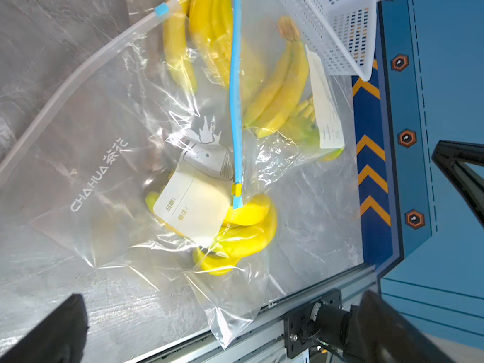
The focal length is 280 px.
Turning the picture a quarter turn counterclockwise, is the white label at [193, 203] then above or below the banana at [284, 103]?
Answer: below
A crop window is centered on the banana at [284, 103]. To re-center it on the white label at [193, 203], which way should it slide, right or left?
Answer: left
